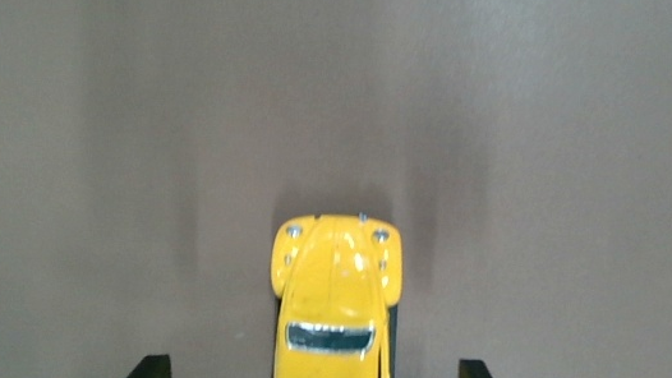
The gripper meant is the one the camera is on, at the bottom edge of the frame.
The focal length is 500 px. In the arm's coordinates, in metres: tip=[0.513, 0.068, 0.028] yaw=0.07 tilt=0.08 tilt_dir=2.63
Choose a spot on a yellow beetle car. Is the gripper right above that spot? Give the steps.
Yellow beetle car: at (336, 263)
Where the gripper would land: (319, 369)
Error right in the picture ~ 0.005 m
Error up in the picture ~ 0.034 m
Picture right, in the arm's axes = (cos(yaw), sin(yaw)) = (cos(0.07), sin(0.07)) = (0.998, 0.070)
Picture up, in the arm's axes = (-sin(yaw), cos(yaw)) = (-0.070, 0.998)
Move = error right * picture right + error up * picture up = 0.005 * (0.998, 0.070) + 0.034 * (-0.070, 0.998) = (0.003, 0.034) m
Target = tip + move = (0.513, 0.068) + (0.003, 0.034) = (0.516, 0.102) m
Length of the move = sqrt(0.003**2 + 0.034**2) = 0.034 m
Lined up (within 0.02 m)? 0.034 >= 0.02, so no
